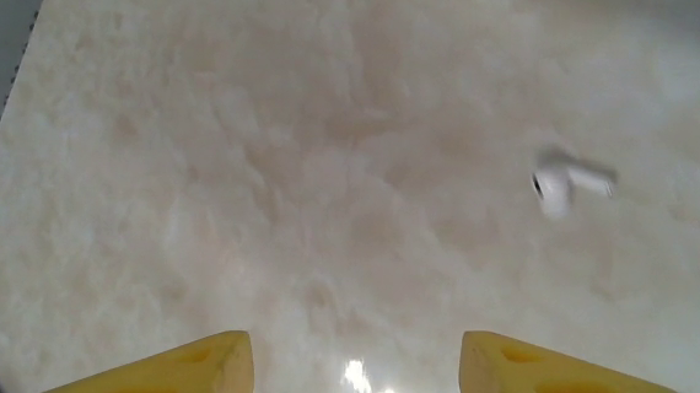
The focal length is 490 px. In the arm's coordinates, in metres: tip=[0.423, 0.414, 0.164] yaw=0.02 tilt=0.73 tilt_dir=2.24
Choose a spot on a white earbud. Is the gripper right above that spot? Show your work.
White earbud: at (559, 173)
Going straight down, the gripper lands at: (509, 278)
Error right in the picture: about 0.024 m
Error up in the picture: about 0.048 m
Picture right, in the arm's axes = (cos(yaw), sin(yaw)) = (cos(0.02), sin(0.02)) = (1.000, 0.020)
Picture up, in the arm's axes = (-sin(yaw), cos(yaw)) = (-0.020, 1.000)
Move = error right * picture right + error up * picture up = 0.024 * (1.000, 0.020) + 0.048 * (-0.020, 1.000) = (0.023, 0.048) m
New position = tip + move = (0.423, 0.414) + (0.023, 0.048) = (0.446, 0.462) m
Distance to move = sqrt(0.023^2 + 0.048^2) = 0.053 m
Lined up (within 0.02 m)? 0.053 >= 0.02, so no
